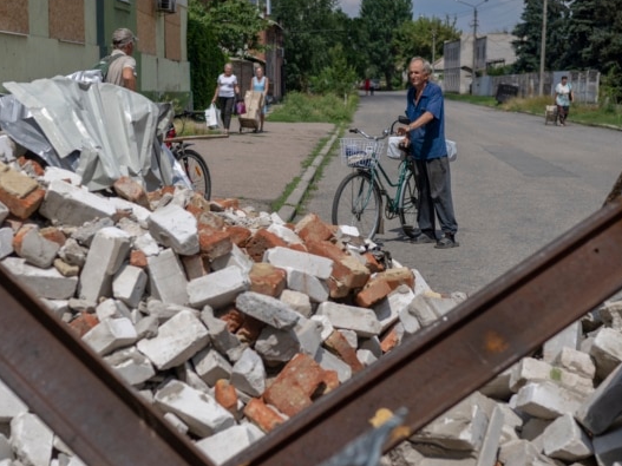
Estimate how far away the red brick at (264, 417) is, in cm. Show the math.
Endpoints: (246, 402), (277, 426)
True span ≈ 18.0 cm
Span in the image = √((277 − 246)² + (426 − 402)²) = 39 px
Focal length ≈ 910 px
Depth = focal length × true span ÷ span in the image = 910 × 18.0 ÷ 39 = 420.0 cm
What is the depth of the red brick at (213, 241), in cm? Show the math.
Endpoints: (211, 227), (211, 260)
True span ≈ 20.0 cm
Span in the image = 260 − 227 = 33 px
Depth = focal length × true span ÷ span in the image = 910 × 20.0 ÷ 33 = 551.5 cm
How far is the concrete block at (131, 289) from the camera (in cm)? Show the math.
Endpoints: (141, 268), (120, 301)
True span ≈ 21.8 cm
Span in the image = √((141 − 120)² + (301 − 268)²) = 39 px
Depth = focal length × true span ÷ span in the image = 910 × 21.8 ÷ 39 = 508.7 cm
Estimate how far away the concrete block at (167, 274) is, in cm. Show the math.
Endpoints: (167, 248), (178, 306)
True span ≈ 33.2 cm
Span in the image = √((178 − 167)² + (306 − 248)²) = 59 px
Depth = focal length × true span ÷ span in the image = 910 × 33.2 ÷ 59 = 512.1 cm
